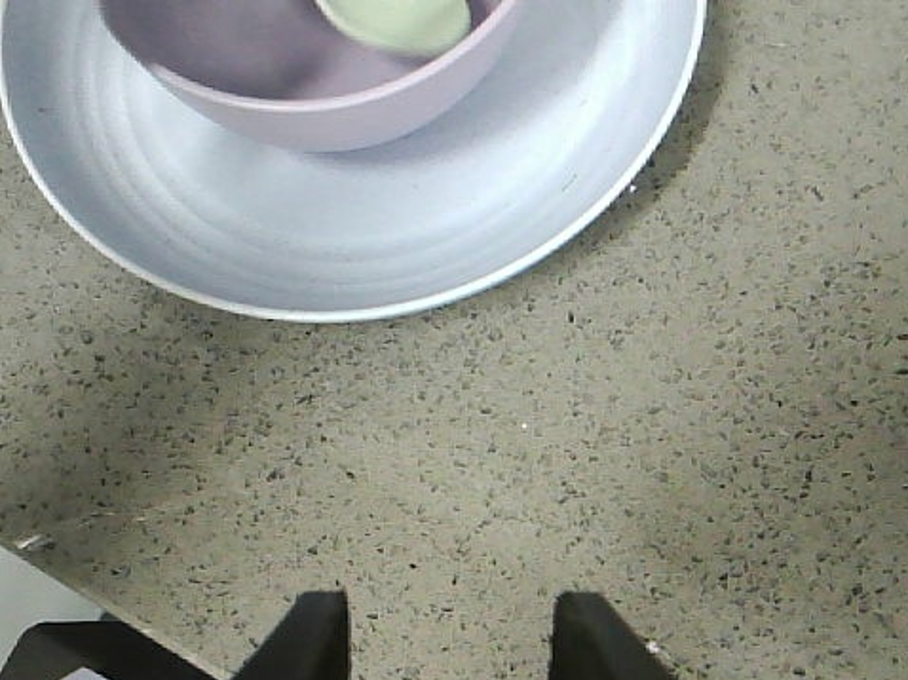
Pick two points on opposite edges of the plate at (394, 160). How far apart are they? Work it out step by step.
Physical size ~ 18.1 cm
Opposite edges: (25, 160), (644, 160)
Size in the image = 644 - 25 = 619 px
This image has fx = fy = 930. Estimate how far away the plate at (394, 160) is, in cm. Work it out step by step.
Depth = focal length * physical size / size in the image = 930 * 18.1 / 619 = 27.2 cm
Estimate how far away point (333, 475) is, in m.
0.274
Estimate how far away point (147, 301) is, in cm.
29.7
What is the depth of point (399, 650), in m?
0.258
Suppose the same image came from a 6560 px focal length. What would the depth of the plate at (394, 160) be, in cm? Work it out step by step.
Depth = focal length * physical size / size in the image = 6560 * 18.1 / 619 = 191.8 cm
